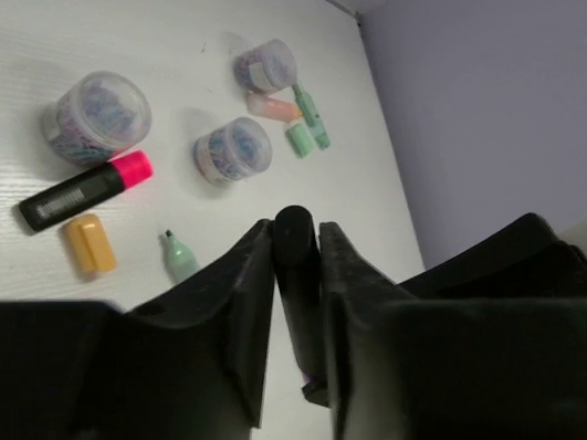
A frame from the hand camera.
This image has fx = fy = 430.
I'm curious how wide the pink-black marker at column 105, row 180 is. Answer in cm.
2.4 cm
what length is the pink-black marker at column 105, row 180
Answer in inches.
4.0 in
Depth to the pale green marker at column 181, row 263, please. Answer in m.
0.374 m
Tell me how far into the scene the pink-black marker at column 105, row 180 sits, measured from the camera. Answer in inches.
13.1 in
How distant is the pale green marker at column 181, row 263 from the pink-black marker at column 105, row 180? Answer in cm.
9.5 cm
